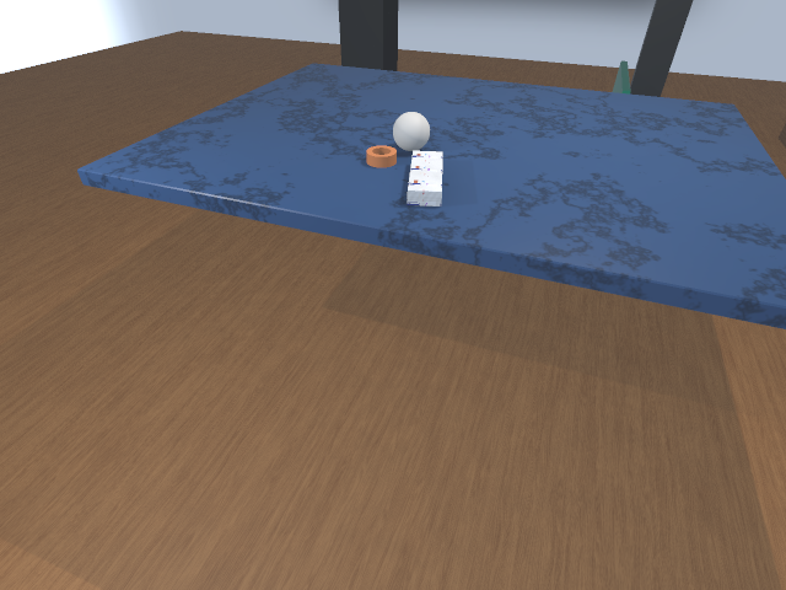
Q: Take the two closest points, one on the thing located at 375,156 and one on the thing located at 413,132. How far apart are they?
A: Approximately 0.8 inches
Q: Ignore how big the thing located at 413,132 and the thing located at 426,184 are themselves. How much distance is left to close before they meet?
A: Approximately 1.3 inches
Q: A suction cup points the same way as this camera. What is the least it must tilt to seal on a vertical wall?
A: Approximately 38°
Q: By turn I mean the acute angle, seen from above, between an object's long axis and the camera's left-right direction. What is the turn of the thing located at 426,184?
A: Approximately 85°
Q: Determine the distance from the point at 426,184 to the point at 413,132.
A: Approximately 6.7 inches
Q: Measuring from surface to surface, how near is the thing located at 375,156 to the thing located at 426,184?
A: Approximately 1.1 inches
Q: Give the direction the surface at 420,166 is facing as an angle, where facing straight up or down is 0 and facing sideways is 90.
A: Approximately 0°
